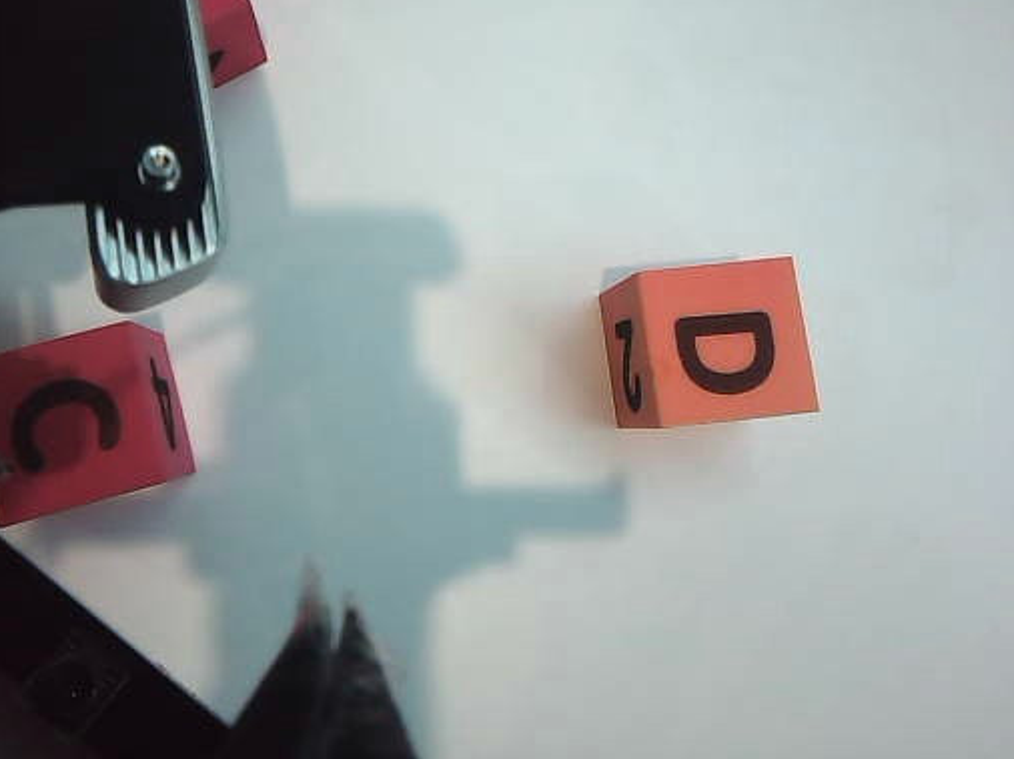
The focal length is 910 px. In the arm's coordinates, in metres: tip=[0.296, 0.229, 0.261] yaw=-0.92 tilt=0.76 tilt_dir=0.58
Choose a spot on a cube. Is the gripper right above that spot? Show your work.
Cube: pixel (79, 411)
Spot straight below the gripper: (355, 514)
Gap right in the image ≈ -0.083 m
Gap up in the image ≈ 0.031 m
Image right, in the arm's axes = (cos(yaw), sin(yaw)) = (cos(-0.92), sin(-0.92)) = (0.606, -0.796)
Image up, in the arm's axes = (-sin(yaw), cos(yaw)) = (0.796, 0.606)
Move = gap right × image right + gap up × image up = -0.083 × (0.606, -0.796) + 0.031 × (0.796, 0.606) = (-0.026, 0.085) m
Target = tip + move = (0.296, 0.229) + (-0.026, 0.085) = (0.270, 0.314) m
Length of the move = √((-0.026)² + 0.085²) = 0.089 m
Lined up (within 0.02 m)? 0.089 ≥ 0.02, so no
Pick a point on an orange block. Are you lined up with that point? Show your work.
Orange block: pixel (708, 341)
Spot straight below the gripper: (355, 514)
Gap right in the image ≈ 0.111 m
Gap up in the image ≈ 0.058 m
Image right, in the arm's axes = (cos(yaw), sin(yaw)) = (cos(-0.92), sin(-0.92)) = (0.606, -0.796)
Image up, in the arm's axes = (-sin(yaw), cos(yaw)) = (0.796, 0.606)
Move = gap right × image right + gap up × image up = 0.111 × (0.606, -0.796) + 0.058 × (0.796, 0.606) = (0.113, -0.053) m
Target = tip + move = (0.296, 0.229) + (0.113, -0.053) = (0.409, 0.176) m
Length of the move = √(0.113² + (-0.053)²) = 0.125 m
Lined up (within 0.02 m)? 0.125 ≥ 0.02, so no
